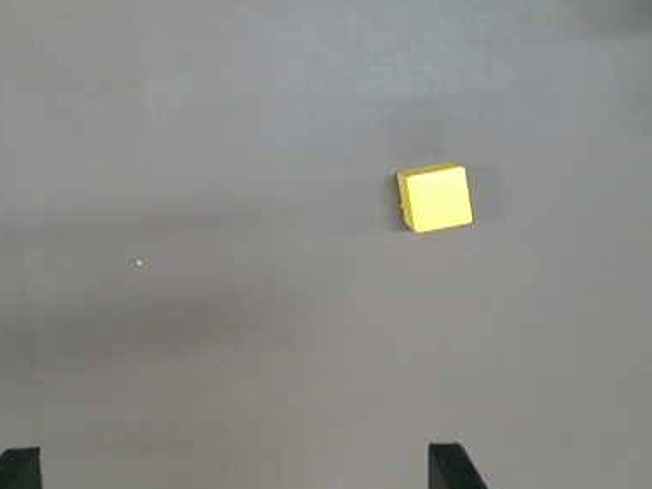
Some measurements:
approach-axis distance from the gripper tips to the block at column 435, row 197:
38 centimeters
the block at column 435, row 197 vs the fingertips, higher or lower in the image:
higher
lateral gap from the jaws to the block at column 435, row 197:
right by 14 centimeters
